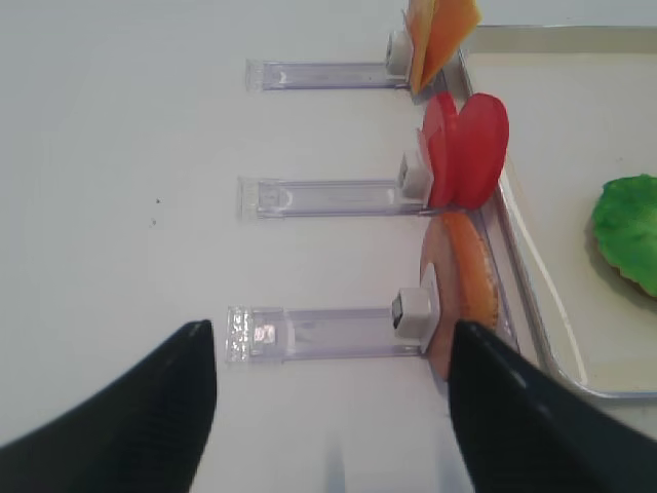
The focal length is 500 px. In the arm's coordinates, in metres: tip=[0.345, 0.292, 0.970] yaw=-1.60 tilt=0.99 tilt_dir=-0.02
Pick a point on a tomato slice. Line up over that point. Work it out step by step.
Tomato slice: pixel (482, 128)
Going straight down, the gripper lands at: (335, 479)
Gap right in the image ≈ 0.101 m
Gap up in the image ≈ 0.199 m
Image right, in the arm's axes = (cos(yaw), sin(yaw)) = (cos(-1.60), sin(-1.60)) = (-0.029, -1.000)
Image up, in the arm's axes = (-sin(yaw), cos(yaw)) = (1.000, -0.029)
Move = gap right × image right + gap up × image up = 0.101 × (-0.029, -1.000) + 0.199 × (1.000, -0.029) = (0.196, -0.107) m
Goal = tip + move = (0.345, 0.292) + (0.196, -0.107) = (0.541, 0.185) m
Length of the move = √(0.196² + (-0.107)²) = 0.223 m
Already lined up (within 0.02 m)? 0.223 ≥ 0.02, so no
